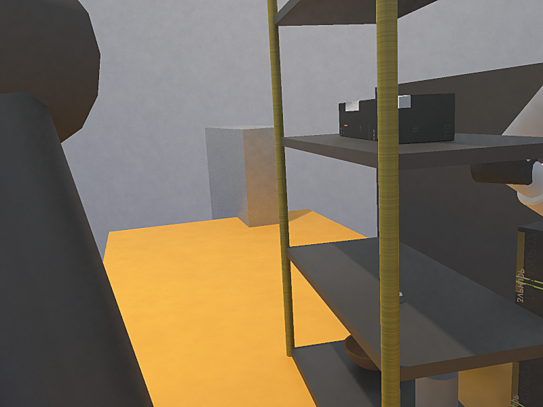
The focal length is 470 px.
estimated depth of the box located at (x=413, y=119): 15 inches.
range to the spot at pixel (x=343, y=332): 28 inches.
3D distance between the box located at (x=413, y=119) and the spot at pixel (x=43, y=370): 12 inches.
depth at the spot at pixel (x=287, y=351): 26 inches.
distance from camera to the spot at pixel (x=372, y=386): 22 inches.
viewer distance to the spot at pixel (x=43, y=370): 8 inches.
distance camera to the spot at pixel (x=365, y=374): 23 inches.
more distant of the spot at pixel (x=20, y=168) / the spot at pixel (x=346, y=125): The spot at pixel (x=346, y=125).
